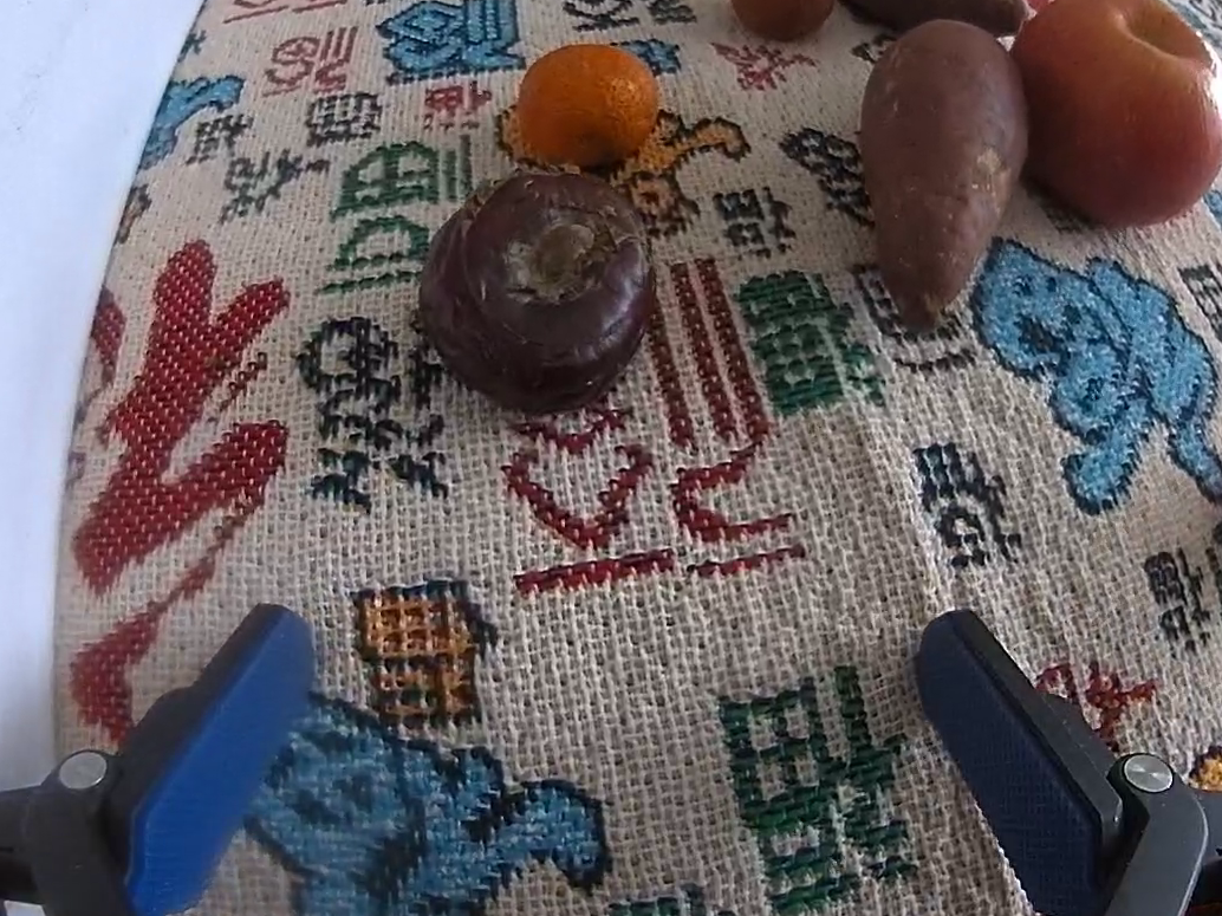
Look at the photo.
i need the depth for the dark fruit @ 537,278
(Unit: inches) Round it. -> 5 in from the camera.
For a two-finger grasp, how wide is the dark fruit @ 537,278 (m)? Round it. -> About 0.04 m.
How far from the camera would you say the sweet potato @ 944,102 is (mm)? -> Depth: 132 mm.
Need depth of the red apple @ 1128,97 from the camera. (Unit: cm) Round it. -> Approximately 13 cm.
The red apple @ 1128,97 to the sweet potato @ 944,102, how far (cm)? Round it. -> Estimated: 5 cm.
